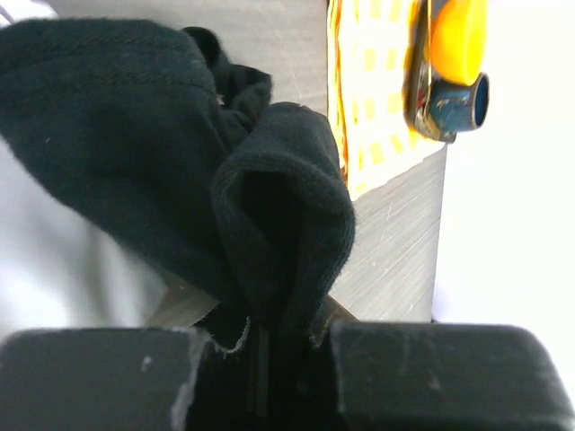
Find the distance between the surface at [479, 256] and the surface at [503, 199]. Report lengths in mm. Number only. 130
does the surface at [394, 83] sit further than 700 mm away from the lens no
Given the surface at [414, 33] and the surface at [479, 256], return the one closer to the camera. surface at [414, 33]
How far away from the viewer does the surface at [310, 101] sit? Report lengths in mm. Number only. 327
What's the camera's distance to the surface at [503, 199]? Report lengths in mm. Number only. 663
